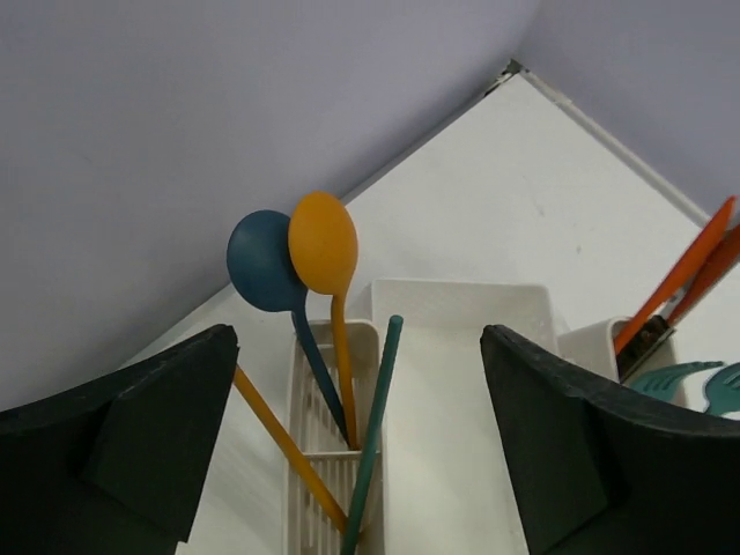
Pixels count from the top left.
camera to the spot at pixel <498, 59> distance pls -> 51.8 cm
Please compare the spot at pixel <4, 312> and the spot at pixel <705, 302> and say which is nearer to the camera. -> the spot at pixel <4, 312>
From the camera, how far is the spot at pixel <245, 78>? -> 23.1 cm
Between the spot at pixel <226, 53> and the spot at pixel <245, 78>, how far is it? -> 2.2 cm
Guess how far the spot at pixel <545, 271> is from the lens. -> 42.4 cm
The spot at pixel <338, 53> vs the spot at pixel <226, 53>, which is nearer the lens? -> the spot at pixel <226, 53>
